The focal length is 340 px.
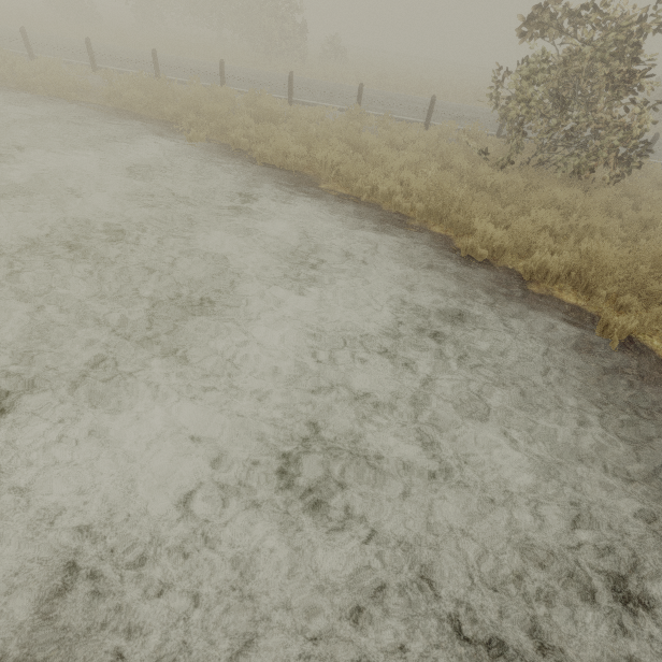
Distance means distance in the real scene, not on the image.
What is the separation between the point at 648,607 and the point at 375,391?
2.52 m

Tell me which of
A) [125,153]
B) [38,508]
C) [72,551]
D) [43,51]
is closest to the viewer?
[72,551]

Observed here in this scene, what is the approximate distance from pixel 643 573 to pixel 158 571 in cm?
356

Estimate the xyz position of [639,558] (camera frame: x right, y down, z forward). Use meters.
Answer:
(2.41, 1.77, 2.71)

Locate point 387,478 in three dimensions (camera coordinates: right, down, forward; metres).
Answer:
(0.49, 1.27, 2.97)

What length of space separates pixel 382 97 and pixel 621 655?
1852 cm

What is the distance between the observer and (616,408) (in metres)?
3.78

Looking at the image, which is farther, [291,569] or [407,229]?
[407,229]

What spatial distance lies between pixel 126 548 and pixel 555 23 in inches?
448

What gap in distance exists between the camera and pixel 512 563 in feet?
8.52

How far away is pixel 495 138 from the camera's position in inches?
440

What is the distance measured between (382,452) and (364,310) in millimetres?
2057

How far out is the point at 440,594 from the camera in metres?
2.41

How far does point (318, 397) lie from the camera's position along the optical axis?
352 centimetres

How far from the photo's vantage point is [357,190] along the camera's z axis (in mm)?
7301

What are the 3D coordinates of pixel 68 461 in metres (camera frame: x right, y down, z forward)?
(-2.12, 1.06, 2.77)

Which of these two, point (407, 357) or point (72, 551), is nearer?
point (72, 551)

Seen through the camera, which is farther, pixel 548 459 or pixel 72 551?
pixel 548 459

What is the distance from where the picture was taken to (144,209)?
6.06m

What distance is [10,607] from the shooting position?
210cm

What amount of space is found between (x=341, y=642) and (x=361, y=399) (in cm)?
189

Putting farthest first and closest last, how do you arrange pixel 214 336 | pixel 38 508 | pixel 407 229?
pixel 407 229 → pixel 214 336 → pixel 38 508

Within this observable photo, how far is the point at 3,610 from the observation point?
6.83ft
